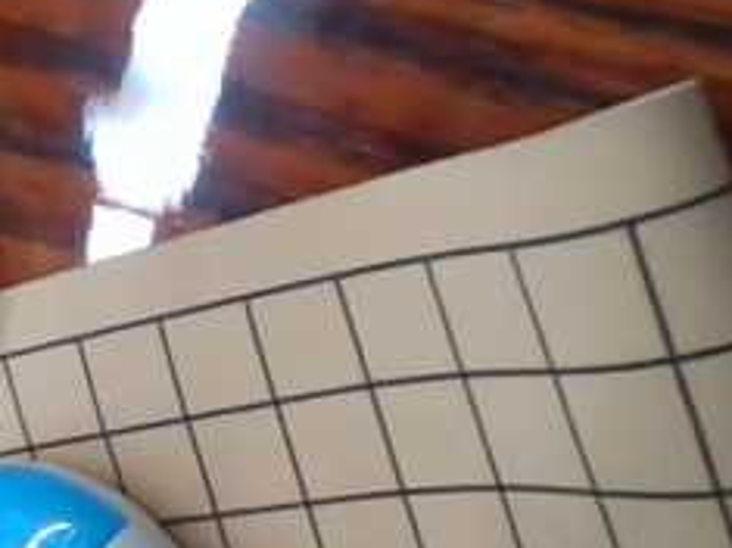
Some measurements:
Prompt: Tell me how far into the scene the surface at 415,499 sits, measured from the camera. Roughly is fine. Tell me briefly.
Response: The distance from the camera to the surface at 415,499 is 27 centimetres.

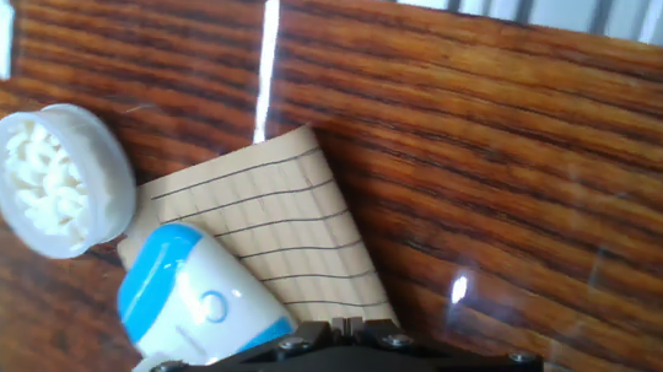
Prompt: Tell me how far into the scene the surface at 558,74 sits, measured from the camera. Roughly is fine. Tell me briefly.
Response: The distance from the camera to the surface at 558,74 is 29 centimetres.

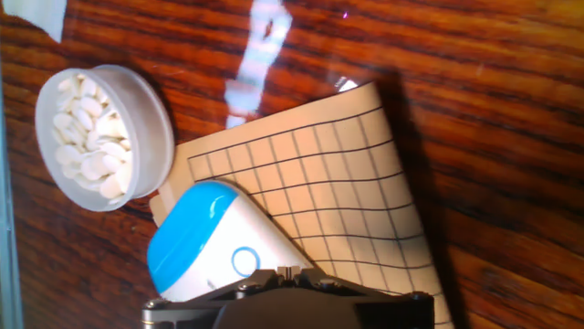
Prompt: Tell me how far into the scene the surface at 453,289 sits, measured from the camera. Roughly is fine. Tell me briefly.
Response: The distance from the camera to the surface at 453,289 is 30 centimetres.

